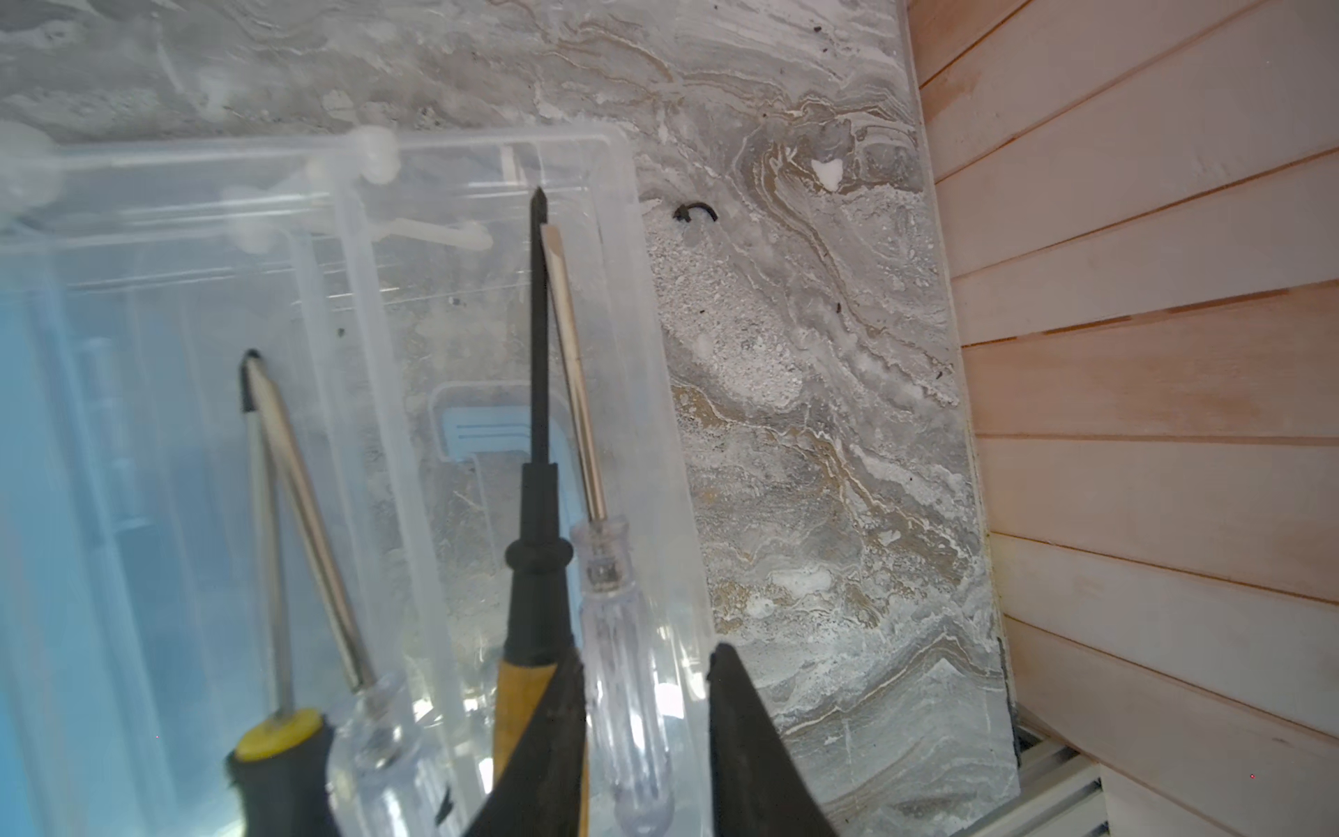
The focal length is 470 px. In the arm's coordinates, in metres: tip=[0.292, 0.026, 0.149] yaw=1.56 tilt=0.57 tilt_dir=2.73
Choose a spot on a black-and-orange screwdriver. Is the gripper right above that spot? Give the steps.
Black-and-orange screwdriver: pixel (531, 615)
Going straight down, the gripper lands at: (563, 535)
Offset right in the picture: about -0.019 m
Offset up in the picture: about 0.009 m (measured in the arm's xy plane; from this camera angle, the point appears below the landing spot)
Picture right, in the arm's axes = (cos(yaw), sin(yaw)) = (cos(1.56), sin(1.56)) = (0.011, 1.000)
Picture up, in the arm's axes = (-sin(yaw), cos(yaw)) = (-1.000, 0.011)
Move = offset right * picture right + offset up * picture up = -0.019 * (0.011, 1.000) + 0.009 * (-1.000, 0.011) = (-0.009, -0.019) m
New position = tip + move = (0.292, 0.026) + (-0.009, -0.019) = (0.283, 0.007) m
Length of the move = sqrt((-0.009)^2 + (-0.019)^2) = 0.021 m
Lined up (within 0.02 m)? 0.021 >= 0.02, so no
